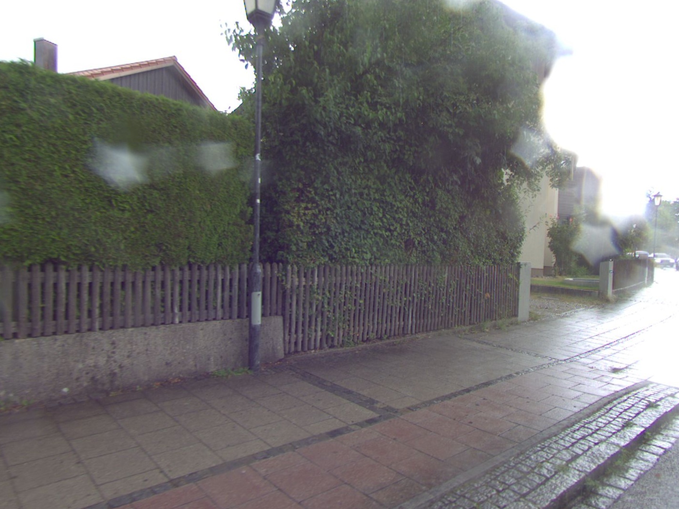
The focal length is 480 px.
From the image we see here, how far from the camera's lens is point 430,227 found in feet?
24.0

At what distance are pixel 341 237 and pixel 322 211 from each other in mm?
430

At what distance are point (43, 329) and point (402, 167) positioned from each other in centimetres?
467

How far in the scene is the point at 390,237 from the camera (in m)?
6.76

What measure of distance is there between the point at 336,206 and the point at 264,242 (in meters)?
0.98

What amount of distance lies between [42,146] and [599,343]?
776 cm

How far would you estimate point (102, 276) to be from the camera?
13.8 ft

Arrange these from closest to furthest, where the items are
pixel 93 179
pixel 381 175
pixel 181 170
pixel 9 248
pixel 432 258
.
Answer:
pixel 9 248 < pixel 93 179 < pixel 181 170 < pixel 381 175 < pixel 432 258

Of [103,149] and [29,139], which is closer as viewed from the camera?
[29,139]

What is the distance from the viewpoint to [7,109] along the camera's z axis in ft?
12.0

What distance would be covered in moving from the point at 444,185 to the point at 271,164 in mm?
2920

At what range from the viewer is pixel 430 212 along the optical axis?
7302 mm

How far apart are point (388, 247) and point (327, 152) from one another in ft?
5.37

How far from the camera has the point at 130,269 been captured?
14.2 feet

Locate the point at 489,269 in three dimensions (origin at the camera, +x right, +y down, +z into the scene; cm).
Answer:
(266, 26, 848)

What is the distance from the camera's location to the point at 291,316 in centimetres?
553

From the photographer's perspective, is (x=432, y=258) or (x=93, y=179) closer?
(x=93, y=179)

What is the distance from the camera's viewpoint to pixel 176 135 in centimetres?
442

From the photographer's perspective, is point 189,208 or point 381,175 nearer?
point 189,208

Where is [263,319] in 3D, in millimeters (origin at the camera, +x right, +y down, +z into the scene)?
(-842, 689, 5264)

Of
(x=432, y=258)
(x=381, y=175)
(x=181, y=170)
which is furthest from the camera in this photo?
(x=432, y=258)

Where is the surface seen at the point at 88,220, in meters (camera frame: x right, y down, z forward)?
(-2.11, -0.28, 4.00)

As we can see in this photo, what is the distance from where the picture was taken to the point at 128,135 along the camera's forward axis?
4.15m
